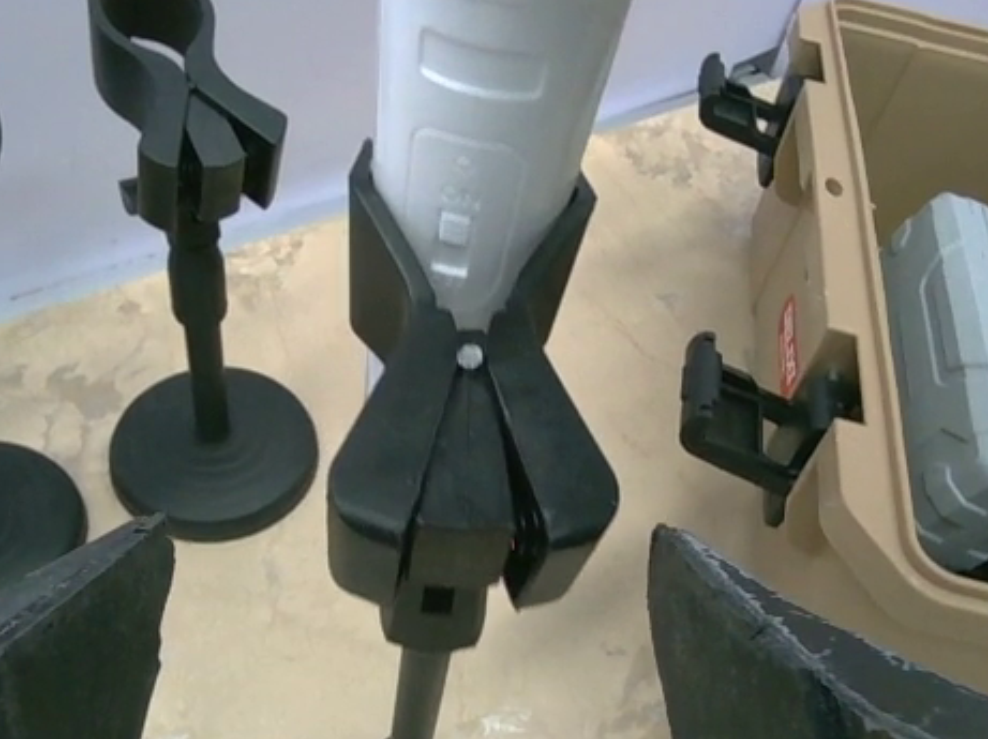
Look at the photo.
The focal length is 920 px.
(1) Determine whether the gripper lies to the right or left of the stand at (215, 442) in image coordinates.
A: right
B: left
Solution: A: right
(2) Which is it in the photo: is the case at (984, 431) to the left or to the right of the stand at (215, 442)?
A: right
B: left
Solution: A: right
(3) Would the fingertips undershoot the level of the stand at (215, 442) were the gripper moved 10 cm forward along its axis?
A: Yes
B: No
Solution: A: Yes
